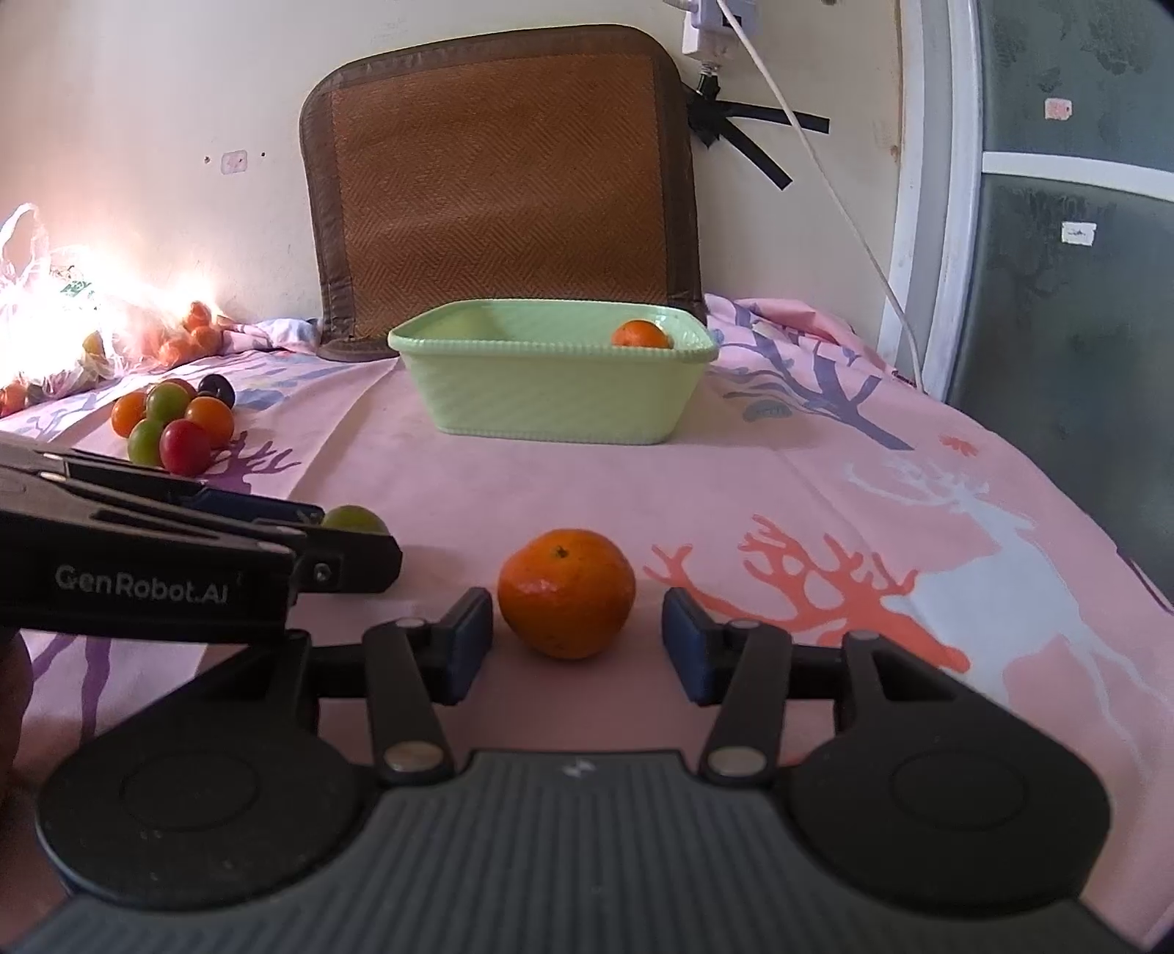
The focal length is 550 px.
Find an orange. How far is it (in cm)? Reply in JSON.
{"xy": [569, 588], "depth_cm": 12.5}
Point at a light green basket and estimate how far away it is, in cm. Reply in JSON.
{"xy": [495, 369], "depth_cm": 25.3}
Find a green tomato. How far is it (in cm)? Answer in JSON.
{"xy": [144, 439], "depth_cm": 22.6}
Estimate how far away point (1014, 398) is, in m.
0.393
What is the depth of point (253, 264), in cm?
49.5
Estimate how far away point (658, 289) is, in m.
0.518
